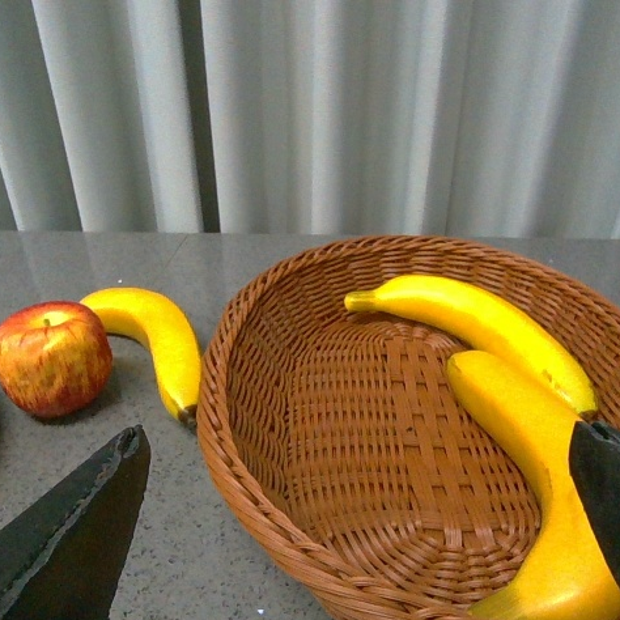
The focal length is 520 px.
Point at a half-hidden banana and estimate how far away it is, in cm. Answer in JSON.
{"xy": [536, 485], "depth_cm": 25.7}
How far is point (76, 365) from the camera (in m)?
0.326
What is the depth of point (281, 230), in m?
0.680
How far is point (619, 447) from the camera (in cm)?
8.6
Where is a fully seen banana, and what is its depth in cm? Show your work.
Position in the image: (478, 321)
Edges: (382, 284), (587, 376)
Apparent span = √((587 − 382)² + (376 − 284)²) = 225 px
Actual span ≈ 16.2 cm
Depth = focal length × actual span ÷ apparent span = 520 × 16.2 ÷ 225 = 37.4 cm
